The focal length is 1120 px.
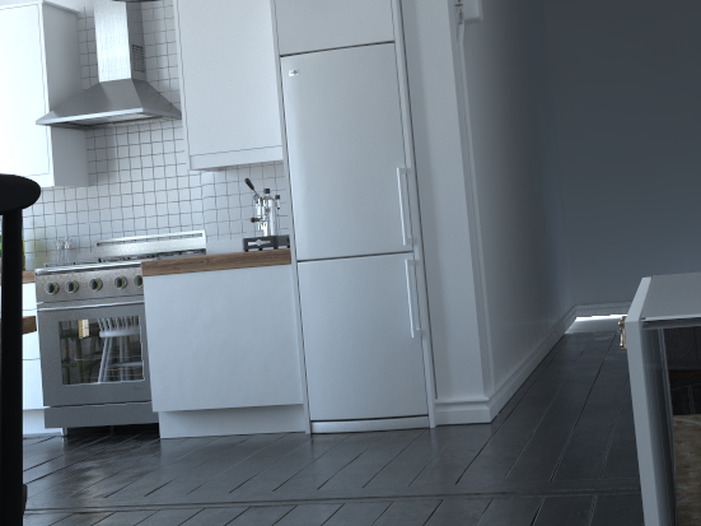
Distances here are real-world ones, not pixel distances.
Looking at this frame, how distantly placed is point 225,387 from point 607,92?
5451 mm

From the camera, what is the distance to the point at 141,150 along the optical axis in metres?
6.53

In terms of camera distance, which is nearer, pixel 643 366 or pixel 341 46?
pixel 643 366

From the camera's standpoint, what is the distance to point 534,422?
16.9 feet

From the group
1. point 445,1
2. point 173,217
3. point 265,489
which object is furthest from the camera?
point 173,217

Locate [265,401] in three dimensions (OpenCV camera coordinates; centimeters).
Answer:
(-40, 66, 549)

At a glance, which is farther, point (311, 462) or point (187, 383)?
point (187, 383)

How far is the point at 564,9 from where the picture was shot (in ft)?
32.0

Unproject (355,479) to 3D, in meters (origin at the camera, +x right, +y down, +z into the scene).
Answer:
(0.02, 0.81, 4.35)

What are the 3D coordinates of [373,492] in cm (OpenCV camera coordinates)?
(8, 81, 408)

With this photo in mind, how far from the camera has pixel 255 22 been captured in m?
5.74

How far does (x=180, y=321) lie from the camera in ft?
18.3

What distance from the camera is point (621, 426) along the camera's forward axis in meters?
4.84

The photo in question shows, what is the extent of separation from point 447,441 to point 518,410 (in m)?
0.71

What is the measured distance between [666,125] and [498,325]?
4.50m

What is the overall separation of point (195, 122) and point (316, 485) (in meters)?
2.30

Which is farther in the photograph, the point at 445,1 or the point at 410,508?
the point at 445,1

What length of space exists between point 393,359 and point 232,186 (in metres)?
1.55

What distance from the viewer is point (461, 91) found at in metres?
5.35

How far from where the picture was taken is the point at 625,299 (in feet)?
32.0

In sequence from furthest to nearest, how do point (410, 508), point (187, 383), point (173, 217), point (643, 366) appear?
point (173, 217)
point (187, 383)
point (410, 508)
point (643, 366)

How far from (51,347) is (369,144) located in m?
2.06

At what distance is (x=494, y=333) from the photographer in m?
5.68
